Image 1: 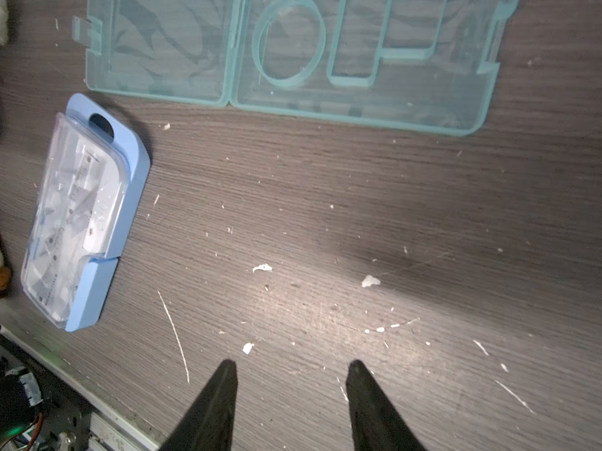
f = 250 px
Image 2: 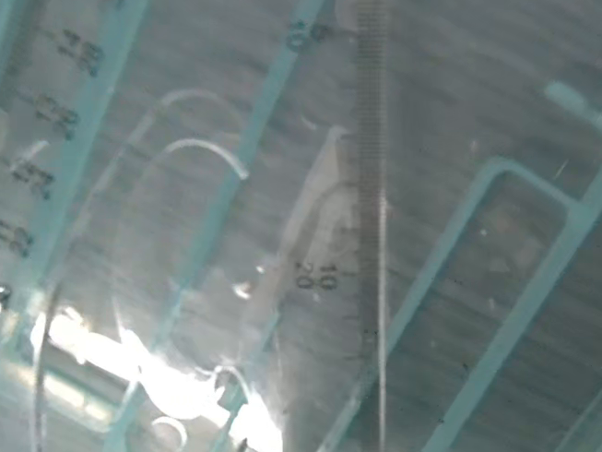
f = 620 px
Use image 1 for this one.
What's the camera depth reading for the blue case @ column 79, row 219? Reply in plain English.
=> The blue case @ column 79, row 219 sits about 0.218m away.
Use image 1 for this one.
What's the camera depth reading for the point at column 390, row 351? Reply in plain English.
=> 0.154m.
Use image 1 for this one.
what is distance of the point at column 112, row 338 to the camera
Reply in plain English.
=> Roughly 0.257m from the viewpoint.
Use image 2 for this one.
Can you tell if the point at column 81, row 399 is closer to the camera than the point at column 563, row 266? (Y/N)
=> N
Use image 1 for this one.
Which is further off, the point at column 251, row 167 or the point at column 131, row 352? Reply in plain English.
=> The point at column 131, row 352 is the more distant one.
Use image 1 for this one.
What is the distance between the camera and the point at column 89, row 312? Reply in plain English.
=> 0.241m from the camera.
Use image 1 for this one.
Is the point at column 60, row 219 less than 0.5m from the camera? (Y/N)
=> Y
